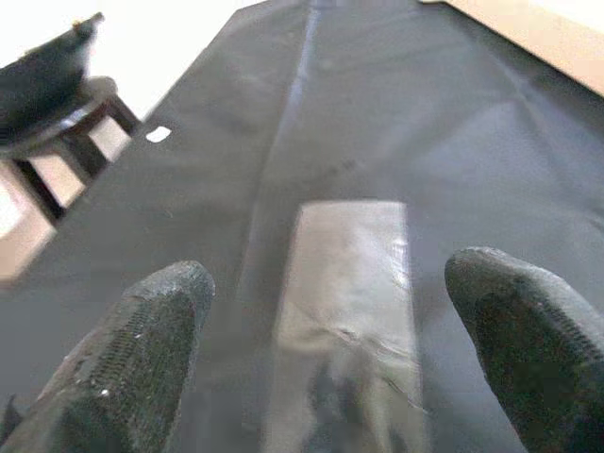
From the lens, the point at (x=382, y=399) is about 116 mm away.
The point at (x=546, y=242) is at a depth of 156 mm.
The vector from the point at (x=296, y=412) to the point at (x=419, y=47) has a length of 320 mm.
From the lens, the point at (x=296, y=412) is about 121 mm away.
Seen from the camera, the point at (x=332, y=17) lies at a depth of 459 mm.
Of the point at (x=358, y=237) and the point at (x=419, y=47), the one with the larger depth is the point at (x=419, y=47).
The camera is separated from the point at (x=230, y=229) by 213 mm.
